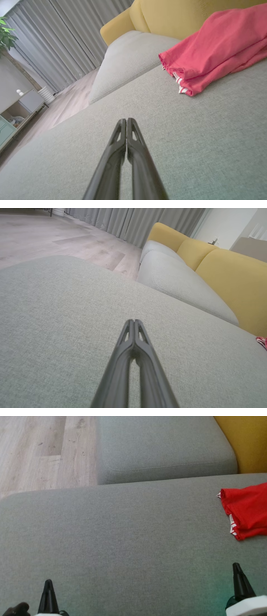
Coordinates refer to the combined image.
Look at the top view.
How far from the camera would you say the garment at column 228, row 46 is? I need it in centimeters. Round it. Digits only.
24
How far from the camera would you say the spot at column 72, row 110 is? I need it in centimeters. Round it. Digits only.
189
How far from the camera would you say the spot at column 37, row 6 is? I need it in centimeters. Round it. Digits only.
305
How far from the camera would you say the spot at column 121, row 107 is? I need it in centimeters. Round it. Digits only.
33
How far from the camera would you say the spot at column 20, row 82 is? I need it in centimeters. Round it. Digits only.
294
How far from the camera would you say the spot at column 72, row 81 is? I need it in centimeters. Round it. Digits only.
381
